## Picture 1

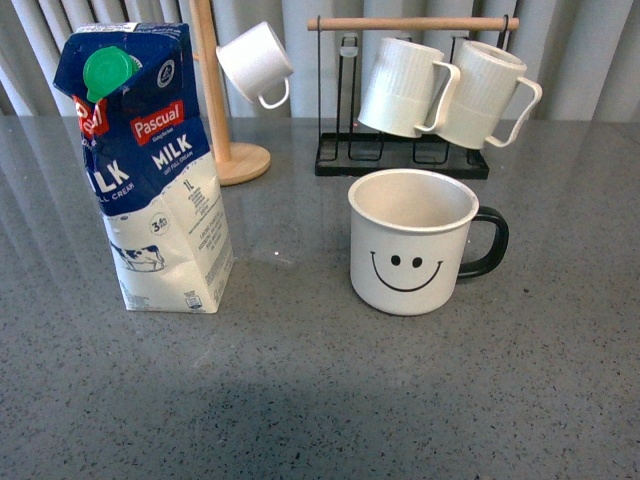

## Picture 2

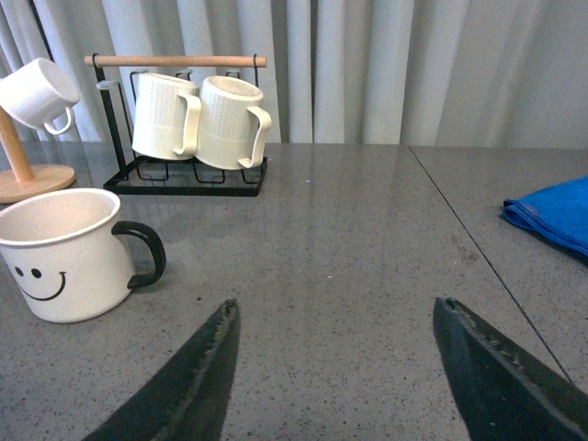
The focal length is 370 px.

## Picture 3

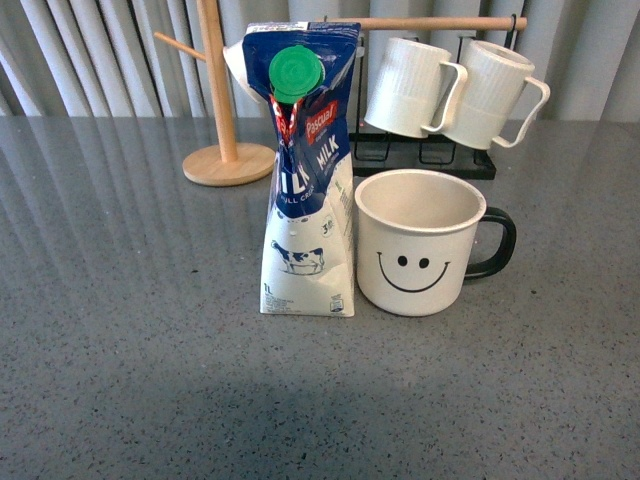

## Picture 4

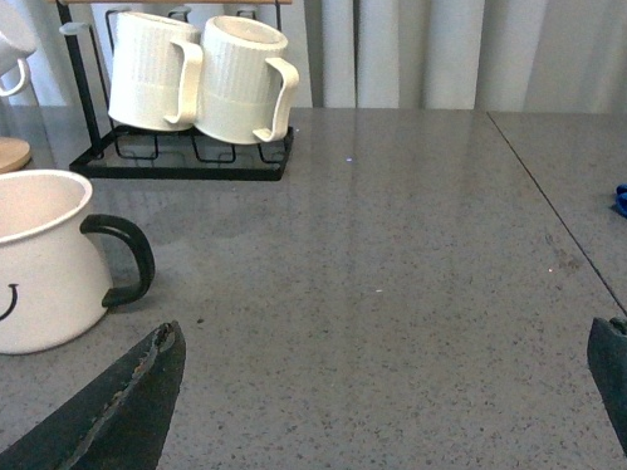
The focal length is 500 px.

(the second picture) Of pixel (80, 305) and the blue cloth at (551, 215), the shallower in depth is pixel (80, 305).
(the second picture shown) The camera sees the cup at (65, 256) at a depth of 27.1 cm.
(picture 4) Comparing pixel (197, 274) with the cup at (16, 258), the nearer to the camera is the cup at (16, 258).
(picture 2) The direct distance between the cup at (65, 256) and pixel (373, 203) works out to 37.3 cm.
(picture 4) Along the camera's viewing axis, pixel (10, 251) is 27.2 cm out.
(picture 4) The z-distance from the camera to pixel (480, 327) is 32.9 cm.
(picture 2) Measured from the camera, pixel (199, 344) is 8.0 cm away.
